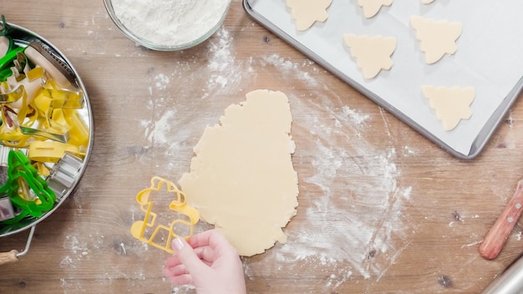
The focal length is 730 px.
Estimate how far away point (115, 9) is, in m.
0.998
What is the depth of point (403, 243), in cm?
102.3
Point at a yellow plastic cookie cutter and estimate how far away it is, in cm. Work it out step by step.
Position in the image: (153, 216)
Edges: (155, 246), (170, 182)
Apparent size = sqrt((170 - 155)**2 + (246 - 182)**2) = 66 px
Actual size ~ 9.0 cm
Depth = focal length * actual size / apparent size = 730 * 9.0 / 66 = 99.5 cm
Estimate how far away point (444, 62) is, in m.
1.025
